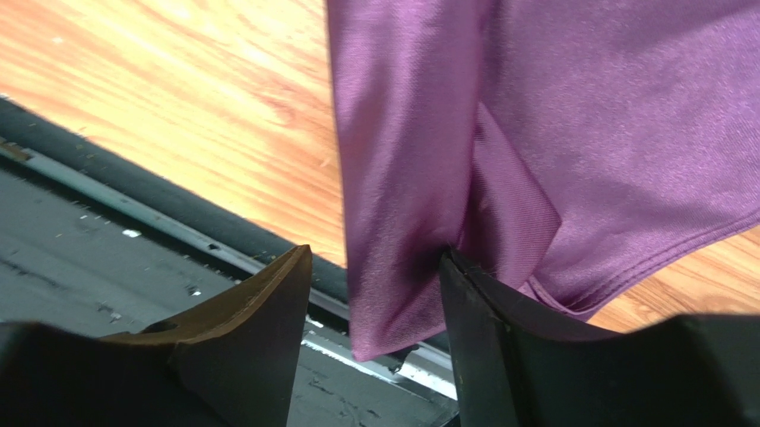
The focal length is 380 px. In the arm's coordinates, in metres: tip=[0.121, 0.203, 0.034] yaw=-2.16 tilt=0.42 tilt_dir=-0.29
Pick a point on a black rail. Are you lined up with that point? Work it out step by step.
Black rail: pixel (133, 213)
Going straight down, the gripper lands at: (373, 256)
Gap right in the picture ≈ -0.128 m
Gap up in the picture ≈ -0.004 m
Picture right, in the arm's axes = (cos(yaw), sin(yaw)) = (cos(-2.16), sin(-2.16)) = (-0.556, -0.831)
Picture up, in the arm's axes = (-sin(yaw), cos(yaw)) = (0.831, -0.556)
Move = gap right × picture right + gap up × picture up = -0.128 × (-0.556, -0.831) + (-0.004) × (0.831, -0.556) = (0.068, 0.109) m
Target = tip + move = (0.121, 0.203) + (0.068, 0.109) = (0.189, 0.312) m
Distance to move = √(0.068² + 0.109²) = 0.128 m
Lined up (within 0.02 m)? 0.128 ≥ 0.02, so no
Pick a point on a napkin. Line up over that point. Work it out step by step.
Napkin: pixel (579, 133)
Going straight down, the gripper lands at: (373, 256)
Gap right in the picture ≈ 0.074 m
Gap up in the picture ≈ 0.044 m
Picture right, in the arm's axes = (cos(yaw), sin(yaw)) = (cos(-2.16), sin(-2.16)) = (-0.556, -0.831)
Picture up, in the arm's axes = (-sin(yaw), cos(yaw)) = (0.831, -0.556)
Move = gap right × picture right + gap up × picture up = 0.074 × (-0.556, -0.831) + 0.044 × (0.831, -0.556) = (-0.005, -0.086) m
Target = tip + move = (0.121, 0.203) + (-0.005, -0.086) = (0.116, 0.117) m
Distance to move = √((-0.005)² + (-0.086)²) = 0.086 m
Lined up before the move (within 0.02 m)? 0.086 ≥ 0.02, so no
